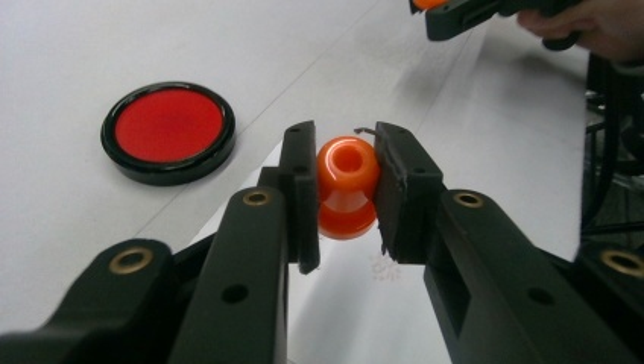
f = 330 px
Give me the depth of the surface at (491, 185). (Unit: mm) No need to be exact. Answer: 198 mm
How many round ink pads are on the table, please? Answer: One
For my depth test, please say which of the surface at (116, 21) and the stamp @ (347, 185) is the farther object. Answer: the surface at (116, 21)
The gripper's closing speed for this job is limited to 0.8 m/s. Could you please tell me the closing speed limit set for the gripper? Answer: 0.8 m/s
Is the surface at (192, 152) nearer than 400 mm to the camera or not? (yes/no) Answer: yes
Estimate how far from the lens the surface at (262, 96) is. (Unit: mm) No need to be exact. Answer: 218 mm
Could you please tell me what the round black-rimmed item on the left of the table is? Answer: A red ink pad
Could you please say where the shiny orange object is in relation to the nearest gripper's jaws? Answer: Between the jaws
